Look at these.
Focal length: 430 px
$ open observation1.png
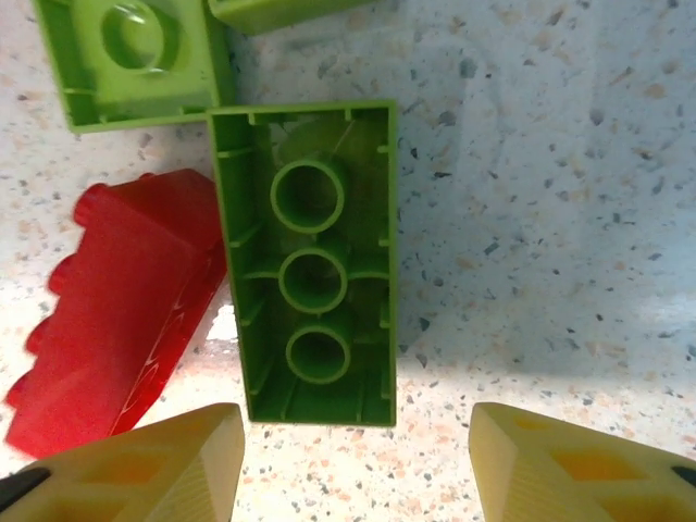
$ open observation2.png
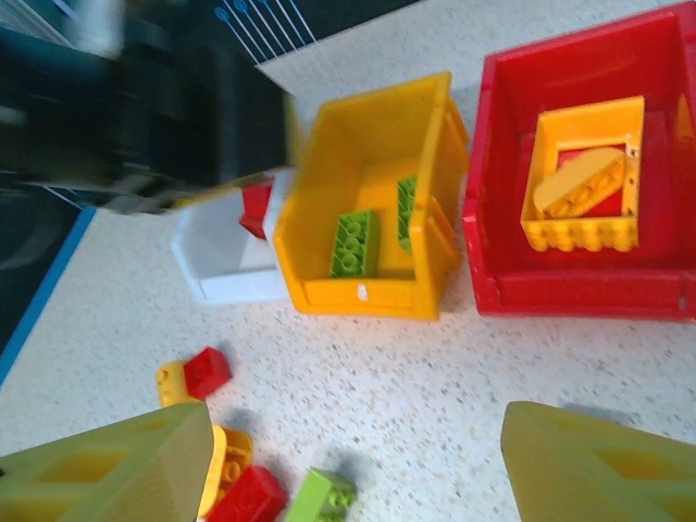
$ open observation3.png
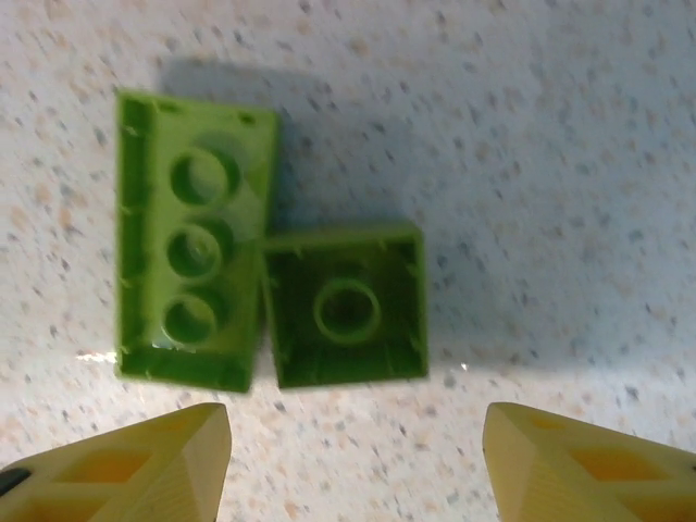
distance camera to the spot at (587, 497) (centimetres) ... 5.5
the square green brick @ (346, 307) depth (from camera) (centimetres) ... 9.3
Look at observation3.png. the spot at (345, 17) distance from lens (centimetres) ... 9.2
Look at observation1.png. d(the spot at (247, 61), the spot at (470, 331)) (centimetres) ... 7.9
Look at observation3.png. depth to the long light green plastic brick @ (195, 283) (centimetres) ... 9.9
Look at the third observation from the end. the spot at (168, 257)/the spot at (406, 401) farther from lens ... spot at (406, 401)
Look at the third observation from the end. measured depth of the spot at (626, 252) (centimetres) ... 9.4
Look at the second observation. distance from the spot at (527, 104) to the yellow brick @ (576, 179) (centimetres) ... 8.4
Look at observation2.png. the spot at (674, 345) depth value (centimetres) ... 23.4
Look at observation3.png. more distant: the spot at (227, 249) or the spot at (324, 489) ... spot at (324, 489)
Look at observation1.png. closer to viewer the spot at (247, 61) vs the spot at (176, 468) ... spot at (176, 468)
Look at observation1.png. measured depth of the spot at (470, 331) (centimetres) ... 10.4
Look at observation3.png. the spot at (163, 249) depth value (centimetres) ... 9.4
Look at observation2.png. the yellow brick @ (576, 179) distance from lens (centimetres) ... 26.8
